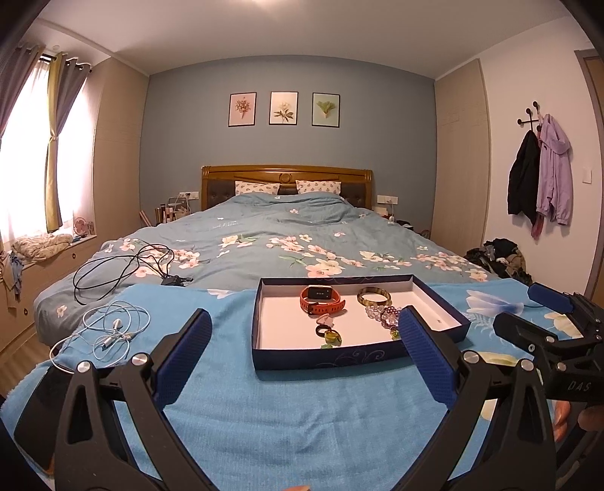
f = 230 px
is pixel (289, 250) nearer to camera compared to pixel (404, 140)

yes

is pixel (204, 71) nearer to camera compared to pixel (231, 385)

no

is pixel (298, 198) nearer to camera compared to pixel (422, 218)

yes

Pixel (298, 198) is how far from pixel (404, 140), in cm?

roughly 145 centimeters

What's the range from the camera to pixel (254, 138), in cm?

About 224 centimeters.

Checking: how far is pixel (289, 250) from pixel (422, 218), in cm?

The distance is about 234 centimeters.

